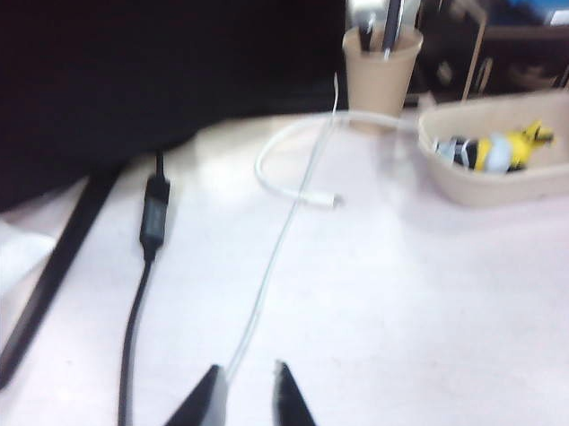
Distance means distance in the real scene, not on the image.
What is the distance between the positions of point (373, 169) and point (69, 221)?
0.273 metres

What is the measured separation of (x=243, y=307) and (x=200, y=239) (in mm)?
78

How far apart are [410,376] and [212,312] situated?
0.447 ft

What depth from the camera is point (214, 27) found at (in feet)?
1.058

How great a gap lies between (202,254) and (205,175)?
0.336 ft

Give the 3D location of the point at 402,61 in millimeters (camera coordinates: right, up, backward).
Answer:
(107, 138, -371)

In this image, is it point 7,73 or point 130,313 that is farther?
point 130,313

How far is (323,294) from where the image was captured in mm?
291

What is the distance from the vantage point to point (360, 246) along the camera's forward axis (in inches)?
12.63

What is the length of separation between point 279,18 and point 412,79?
211 millimetres

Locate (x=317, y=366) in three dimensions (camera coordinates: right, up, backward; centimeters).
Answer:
(2.0, -9.5, -25.3)

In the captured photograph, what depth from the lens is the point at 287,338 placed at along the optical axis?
0.268 metres

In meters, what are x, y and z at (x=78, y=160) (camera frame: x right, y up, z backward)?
(-0.162, 0.041, -0.325)

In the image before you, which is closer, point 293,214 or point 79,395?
point 79,395

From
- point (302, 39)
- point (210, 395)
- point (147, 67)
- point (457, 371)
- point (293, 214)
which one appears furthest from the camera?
point (302, 39)

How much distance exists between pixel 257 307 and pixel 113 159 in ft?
0.578

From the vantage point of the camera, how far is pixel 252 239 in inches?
13.17

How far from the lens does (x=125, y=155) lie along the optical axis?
349mm

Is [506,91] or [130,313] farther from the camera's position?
[506,91]

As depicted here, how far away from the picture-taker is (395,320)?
10.68 inches

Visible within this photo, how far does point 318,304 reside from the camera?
0.934 feet

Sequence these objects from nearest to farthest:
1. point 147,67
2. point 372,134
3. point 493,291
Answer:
point 493,291, point 147,67, point 372,134

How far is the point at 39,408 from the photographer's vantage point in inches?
9.67
